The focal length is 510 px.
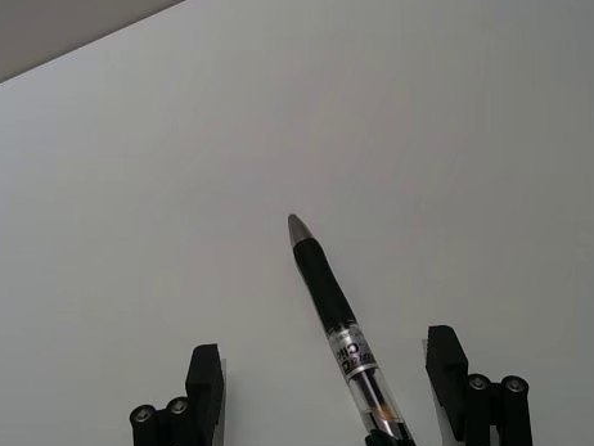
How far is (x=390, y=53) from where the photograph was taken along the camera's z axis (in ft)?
0.885

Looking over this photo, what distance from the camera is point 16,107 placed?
0.271 metres

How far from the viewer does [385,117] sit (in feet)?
0.816

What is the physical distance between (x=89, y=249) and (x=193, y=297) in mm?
54

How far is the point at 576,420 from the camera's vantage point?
0.604ft

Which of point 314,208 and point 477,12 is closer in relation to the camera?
point 314,208

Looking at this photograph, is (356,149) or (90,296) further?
(356,149)

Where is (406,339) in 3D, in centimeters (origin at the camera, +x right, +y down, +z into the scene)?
(4.3, 4.5, 19.9)

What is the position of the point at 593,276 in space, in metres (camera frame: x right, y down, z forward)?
(0.121, 0.022, 0.206)

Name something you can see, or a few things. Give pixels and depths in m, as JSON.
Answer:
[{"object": "black pen", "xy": [327, 301], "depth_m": 0.201}]

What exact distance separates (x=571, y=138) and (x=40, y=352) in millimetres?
250

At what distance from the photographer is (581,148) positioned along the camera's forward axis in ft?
0.761

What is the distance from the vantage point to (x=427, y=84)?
257 mm

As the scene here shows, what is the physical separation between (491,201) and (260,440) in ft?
0.452

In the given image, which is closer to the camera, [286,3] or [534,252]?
[534,252]

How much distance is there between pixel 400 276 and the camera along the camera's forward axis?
0.210 metres

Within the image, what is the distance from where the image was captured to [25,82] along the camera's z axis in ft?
0.921

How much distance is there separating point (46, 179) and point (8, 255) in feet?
0.135
